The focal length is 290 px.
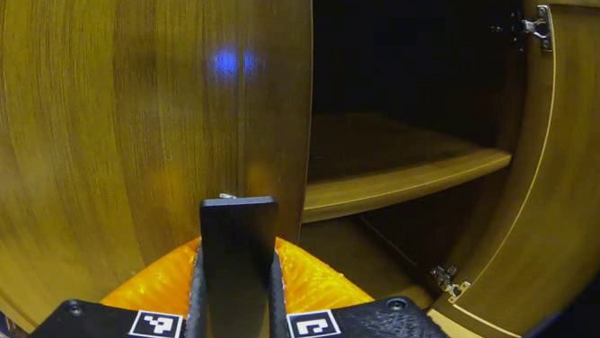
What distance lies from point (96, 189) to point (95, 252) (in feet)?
0.162

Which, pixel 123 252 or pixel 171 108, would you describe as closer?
pixel 171 108

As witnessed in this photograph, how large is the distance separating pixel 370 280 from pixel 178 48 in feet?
1.536

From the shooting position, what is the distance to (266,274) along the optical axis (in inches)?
4.85

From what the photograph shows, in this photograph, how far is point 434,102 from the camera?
35.6cm

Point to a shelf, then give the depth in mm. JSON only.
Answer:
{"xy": [406, 173], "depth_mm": 211}

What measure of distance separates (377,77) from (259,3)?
38.0cm

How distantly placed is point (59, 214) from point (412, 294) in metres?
0.472

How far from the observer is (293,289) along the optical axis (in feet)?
0.325

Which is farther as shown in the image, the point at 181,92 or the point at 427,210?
the point at 427,210

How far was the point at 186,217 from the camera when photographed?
136mm

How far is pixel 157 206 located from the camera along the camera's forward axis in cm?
12.7

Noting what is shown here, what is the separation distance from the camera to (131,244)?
131mm

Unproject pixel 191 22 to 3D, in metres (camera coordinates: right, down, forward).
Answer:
(-0.042, -0.066, 0.094)

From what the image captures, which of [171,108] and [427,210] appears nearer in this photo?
[171,108]

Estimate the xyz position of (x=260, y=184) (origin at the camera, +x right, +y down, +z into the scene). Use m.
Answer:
(-0.019, 0.009, 0.139)

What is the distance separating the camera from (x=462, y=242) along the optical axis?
1.121 feet

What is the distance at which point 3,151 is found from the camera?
0.267 feet
